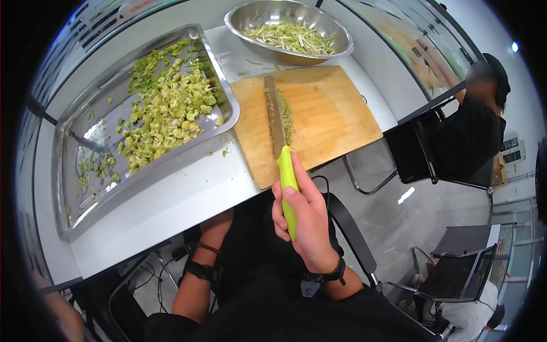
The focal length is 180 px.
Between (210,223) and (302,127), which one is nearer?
(302,127)

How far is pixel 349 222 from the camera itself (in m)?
0.43

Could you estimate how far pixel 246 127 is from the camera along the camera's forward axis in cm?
29.5

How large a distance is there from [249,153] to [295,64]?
266mm

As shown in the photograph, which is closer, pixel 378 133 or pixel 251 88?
pixel 251 88

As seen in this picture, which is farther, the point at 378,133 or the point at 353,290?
the point at 378,133

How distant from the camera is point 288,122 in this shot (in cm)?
29.9

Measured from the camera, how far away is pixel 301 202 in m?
0.22

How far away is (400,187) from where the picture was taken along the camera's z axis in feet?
4.22

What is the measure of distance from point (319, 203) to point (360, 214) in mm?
1126

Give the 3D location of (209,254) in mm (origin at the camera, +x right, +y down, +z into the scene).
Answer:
(-169, 167, 349)

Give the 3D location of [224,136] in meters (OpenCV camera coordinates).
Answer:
(-0.107, -0.081, 0.300)

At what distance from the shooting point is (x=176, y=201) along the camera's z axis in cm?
26.3

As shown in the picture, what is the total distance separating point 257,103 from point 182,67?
0.745ft

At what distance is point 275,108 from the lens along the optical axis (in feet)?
0.91

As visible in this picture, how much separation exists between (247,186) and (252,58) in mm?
305

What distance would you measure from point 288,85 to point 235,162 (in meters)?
0.19

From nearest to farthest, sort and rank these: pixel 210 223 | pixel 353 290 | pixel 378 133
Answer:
pixel 353 290, pixel 378 133, pixel 210 223

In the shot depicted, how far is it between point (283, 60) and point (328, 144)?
241mm

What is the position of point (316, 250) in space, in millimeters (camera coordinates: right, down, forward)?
(44, 93, 219)

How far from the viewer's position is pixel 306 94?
0.33 metres

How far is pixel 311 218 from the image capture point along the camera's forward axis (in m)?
0.21

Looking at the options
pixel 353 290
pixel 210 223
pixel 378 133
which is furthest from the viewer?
pixel 210 223
